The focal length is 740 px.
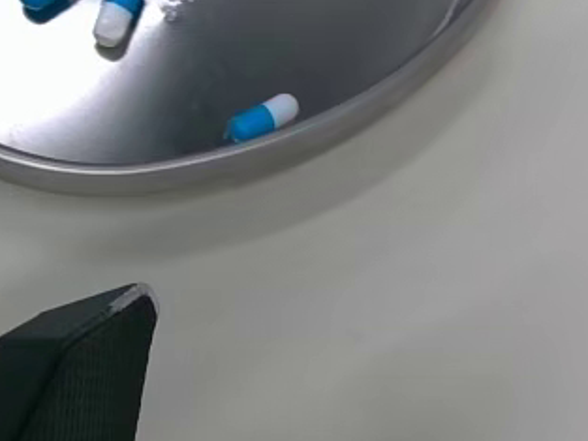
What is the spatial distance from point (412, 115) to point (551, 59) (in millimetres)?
49

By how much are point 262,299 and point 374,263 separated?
0.030 metres

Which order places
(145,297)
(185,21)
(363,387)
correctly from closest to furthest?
1. (145,297)
2. (363,387)
3. (185,21)

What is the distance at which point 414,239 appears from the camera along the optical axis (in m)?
0.187

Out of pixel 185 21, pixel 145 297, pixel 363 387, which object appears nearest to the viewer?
pixel 145 297

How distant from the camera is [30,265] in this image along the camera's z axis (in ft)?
0.565

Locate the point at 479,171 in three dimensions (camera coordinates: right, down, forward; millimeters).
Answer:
(51, -13, 196)

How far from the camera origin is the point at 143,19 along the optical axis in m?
0.197

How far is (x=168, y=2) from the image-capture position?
7.86 inches

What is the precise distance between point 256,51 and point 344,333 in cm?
7.9

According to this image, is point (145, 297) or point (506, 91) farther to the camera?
point (506, 91)

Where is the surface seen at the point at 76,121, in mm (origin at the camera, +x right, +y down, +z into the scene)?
(-53, -24, 186)

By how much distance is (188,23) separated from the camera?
19.9 cm

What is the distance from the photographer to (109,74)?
0.191 metres

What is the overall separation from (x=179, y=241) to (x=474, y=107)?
89 mm

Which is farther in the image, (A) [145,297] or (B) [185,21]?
(B) [185,21]

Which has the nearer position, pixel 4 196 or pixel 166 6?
pixel 4 196

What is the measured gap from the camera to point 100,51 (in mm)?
193

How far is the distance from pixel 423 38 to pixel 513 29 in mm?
29

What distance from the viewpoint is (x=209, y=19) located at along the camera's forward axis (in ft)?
0.657

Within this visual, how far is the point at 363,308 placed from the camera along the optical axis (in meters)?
0.178

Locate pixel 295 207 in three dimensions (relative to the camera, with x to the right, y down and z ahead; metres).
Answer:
(0.001, -0.003, 0.186)

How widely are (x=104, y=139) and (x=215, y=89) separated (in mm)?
31
